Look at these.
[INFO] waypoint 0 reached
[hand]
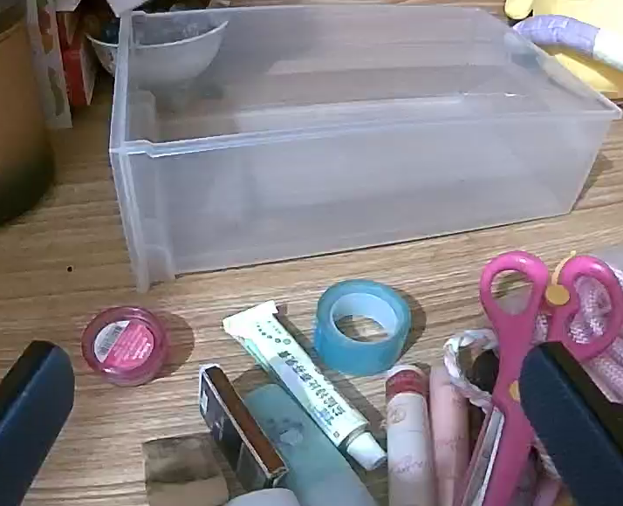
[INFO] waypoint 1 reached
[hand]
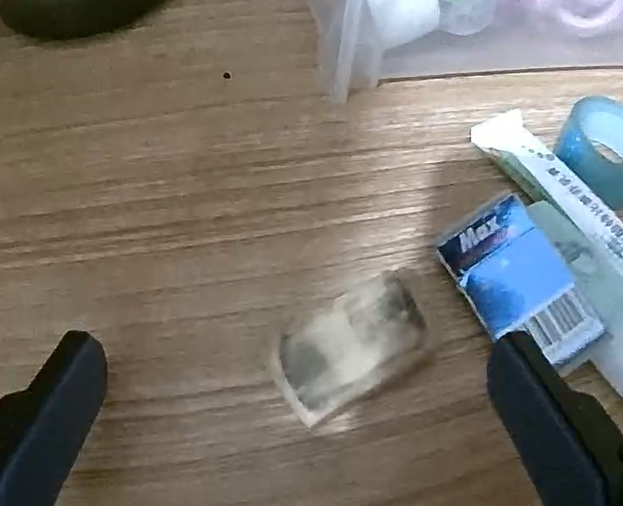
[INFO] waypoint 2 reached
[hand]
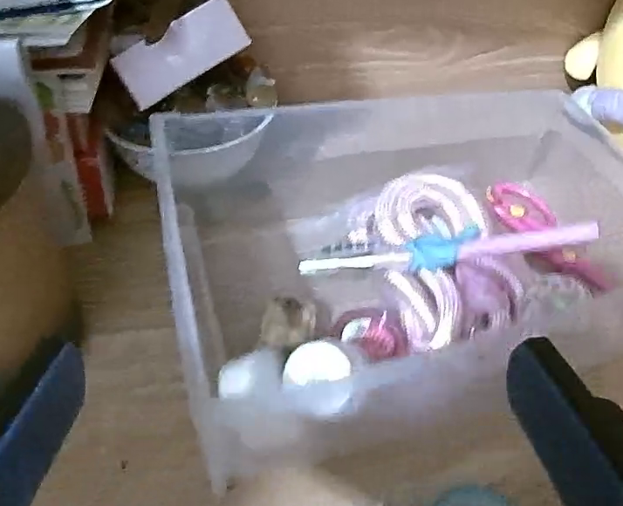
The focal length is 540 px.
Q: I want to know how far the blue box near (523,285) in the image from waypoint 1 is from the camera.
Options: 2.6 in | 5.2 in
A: 5.2 in
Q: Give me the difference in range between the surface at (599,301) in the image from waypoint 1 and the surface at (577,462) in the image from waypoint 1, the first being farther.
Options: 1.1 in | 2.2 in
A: 2.2 in
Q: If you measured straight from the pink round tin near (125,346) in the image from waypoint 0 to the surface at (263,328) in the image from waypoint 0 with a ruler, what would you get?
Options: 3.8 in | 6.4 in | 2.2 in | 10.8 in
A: 2.2 in
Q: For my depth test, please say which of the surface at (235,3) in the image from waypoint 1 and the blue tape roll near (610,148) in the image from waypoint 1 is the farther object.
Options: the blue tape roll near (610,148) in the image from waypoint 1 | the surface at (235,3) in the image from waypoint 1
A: the surface at (235,3) in the image from waypoint 1
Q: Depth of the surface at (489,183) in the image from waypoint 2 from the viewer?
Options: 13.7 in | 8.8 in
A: 13.7 in
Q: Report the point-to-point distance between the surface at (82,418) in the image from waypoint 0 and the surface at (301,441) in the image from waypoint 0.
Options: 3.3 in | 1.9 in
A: 3.3 in
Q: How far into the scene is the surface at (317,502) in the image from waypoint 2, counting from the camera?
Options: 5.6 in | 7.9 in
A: 7.9 in
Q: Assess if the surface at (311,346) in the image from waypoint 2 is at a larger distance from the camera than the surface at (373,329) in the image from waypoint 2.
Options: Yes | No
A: No
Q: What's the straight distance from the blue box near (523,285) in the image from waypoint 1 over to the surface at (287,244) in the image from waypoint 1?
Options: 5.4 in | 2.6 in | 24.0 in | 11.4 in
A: 2.6 in
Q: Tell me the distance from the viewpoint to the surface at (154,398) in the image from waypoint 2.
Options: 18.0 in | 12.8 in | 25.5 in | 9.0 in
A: 9.0 in
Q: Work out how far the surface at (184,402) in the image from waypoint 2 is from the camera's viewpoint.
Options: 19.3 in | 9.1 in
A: 9.1 in
